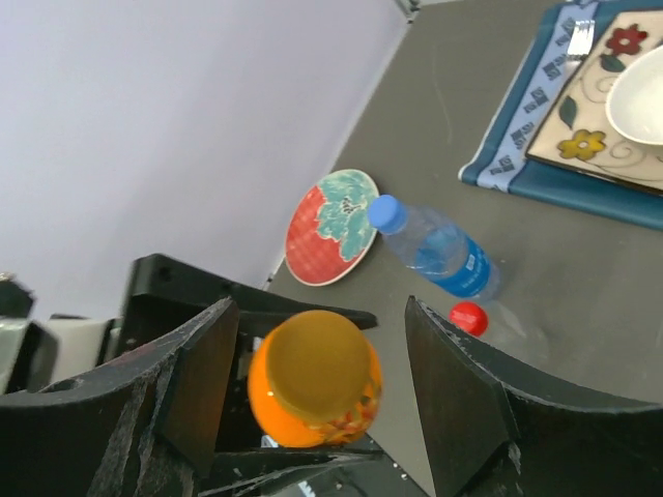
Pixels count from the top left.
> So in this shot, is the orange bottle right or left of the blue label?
left
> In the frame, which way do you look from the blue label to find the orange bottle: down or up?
down
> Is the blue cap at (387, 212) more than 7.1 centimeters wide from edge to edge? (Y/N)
N.
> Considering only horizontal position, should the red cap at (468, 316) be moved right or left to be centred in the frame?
left
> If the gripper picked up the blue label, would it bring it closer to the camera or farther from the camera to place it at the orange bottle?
closer
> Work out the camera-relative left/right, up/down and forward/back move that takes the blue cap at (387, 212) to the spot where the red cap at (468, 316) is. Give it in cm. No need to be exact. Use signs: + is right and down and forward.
[7, 9, -2]
